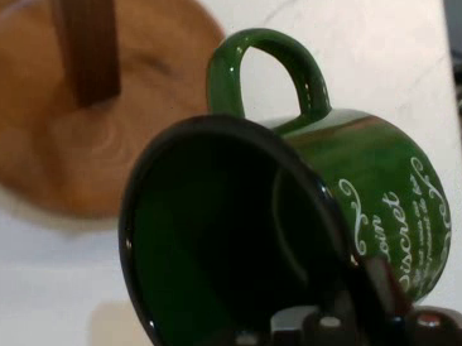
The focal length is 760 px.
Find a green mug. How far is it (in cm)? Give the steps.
Pixel: (245, 214)
Endpoints: (122, 213), (417, 145)
Size in pixels = √((417 - 122)² + (213 - 145)²) = 303 px
Physical size ≈ 9.1 cm
Distance from the camera = focal length · physical size / size in pixels = 760 · 9.1 / 303 = 22.8 cm
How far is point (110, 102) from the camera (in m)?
0.395
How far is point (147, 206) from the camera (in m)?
0.228
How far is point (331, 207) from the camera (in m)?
0.180
